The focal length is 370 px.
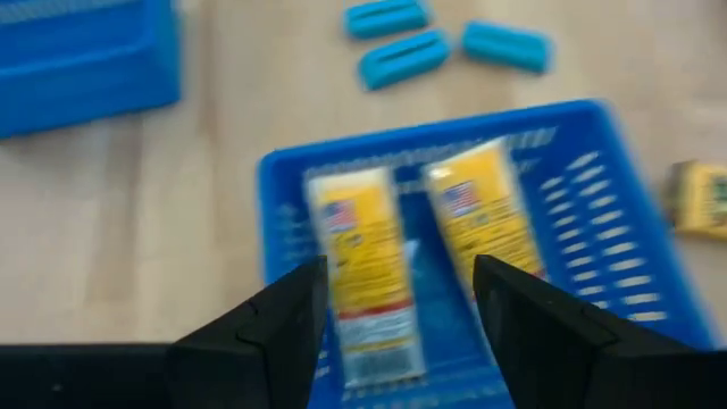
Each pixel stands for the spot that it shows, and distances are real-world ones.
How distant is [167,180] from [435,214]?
0.159 m

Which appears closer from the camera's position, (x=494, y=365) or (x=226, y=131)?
(x=494, y=365)

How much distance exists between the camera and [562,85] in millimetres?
229

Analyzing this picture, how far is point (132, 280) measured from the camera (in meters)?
0.200

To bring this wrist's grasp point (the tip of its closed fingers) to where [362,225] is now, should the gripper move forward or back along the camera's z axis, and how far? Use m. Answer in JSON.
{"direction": "forward", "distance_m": 0.048}

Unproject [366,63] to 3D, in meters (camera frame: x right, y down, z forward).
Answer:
(0.001, -0.089, 0.229)

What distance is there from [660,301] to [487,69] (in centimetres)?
16.0

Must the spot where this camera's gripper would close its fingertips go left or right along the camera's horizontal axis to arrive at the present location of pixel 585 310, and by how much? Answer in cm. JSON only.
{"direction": "right", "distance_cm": 3.2}

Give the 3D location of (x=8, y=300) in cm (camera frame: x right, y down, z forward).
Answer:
(-19.4, 5.1, 19.9)

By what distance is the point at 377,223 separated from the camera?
0.518ft

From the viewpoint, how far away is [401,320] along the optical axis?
0.525 feet

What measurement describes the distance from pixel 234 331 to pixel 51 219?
0.727 ft

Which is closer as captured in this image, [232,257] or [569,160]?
[569,160]

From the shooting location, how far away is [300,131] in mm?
226

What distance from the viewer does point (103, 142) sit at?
230mm

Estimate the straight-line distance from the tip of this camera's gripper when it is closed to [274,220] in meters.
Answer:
0.063

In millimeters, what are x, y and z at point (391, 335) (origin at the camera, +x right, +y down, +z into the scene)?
(11, 56, 160)

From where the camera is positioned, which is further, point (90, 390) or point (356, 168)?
point (356, 168)

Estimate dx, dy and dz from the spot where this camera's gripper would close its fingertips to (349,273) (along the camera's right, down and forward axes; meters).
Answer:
(-0.017, 0.010, 0.050)

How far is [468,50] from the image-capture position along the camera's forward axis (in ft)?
0.759

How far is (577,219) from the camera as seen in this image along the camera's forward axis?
176mm

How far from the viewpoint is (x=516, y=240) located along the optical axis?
0.526 ft

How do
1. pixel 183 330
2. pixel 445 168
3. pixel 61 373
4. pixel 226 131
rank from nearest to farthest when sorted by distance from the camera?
pixel 61 373 → pixel 445 168 → pixel 183 330 → pixel 226 131

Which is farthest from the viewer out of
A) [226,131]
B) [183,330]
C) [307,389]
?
[226,131]

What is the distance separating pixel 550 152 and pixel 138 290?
0.228 meters

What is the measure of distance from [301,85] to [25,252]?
18.7 cm

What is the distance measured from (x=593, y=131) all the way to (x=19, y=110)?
0.298m
